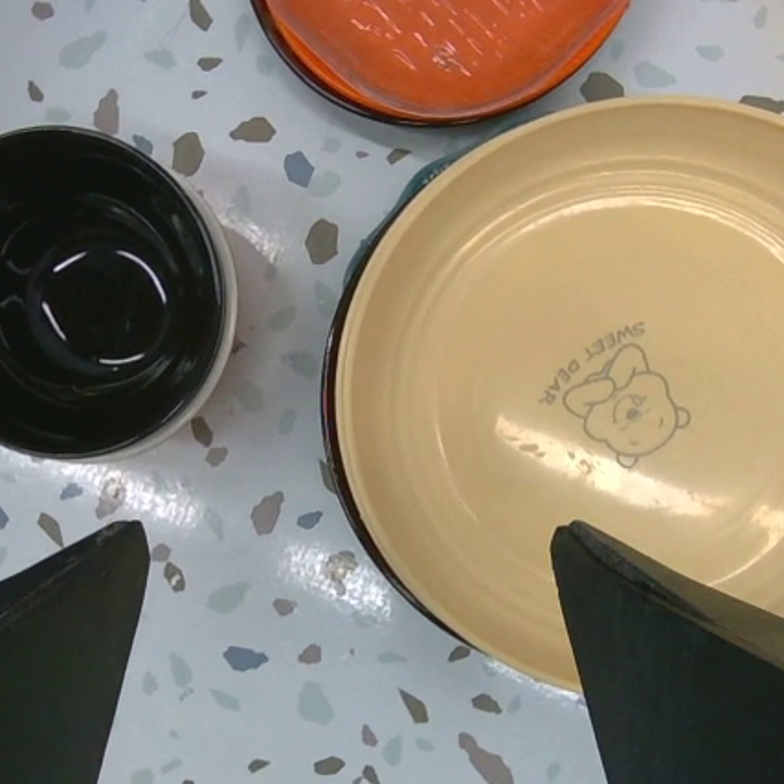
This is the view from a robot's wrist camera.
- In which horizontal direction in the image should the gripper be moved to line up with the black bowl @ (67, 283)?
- left
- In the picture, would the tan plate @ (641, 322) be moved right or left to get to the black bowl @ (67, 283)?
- left
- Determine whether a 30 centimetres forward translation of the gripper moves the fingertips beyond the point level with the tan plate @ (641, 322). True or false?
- true
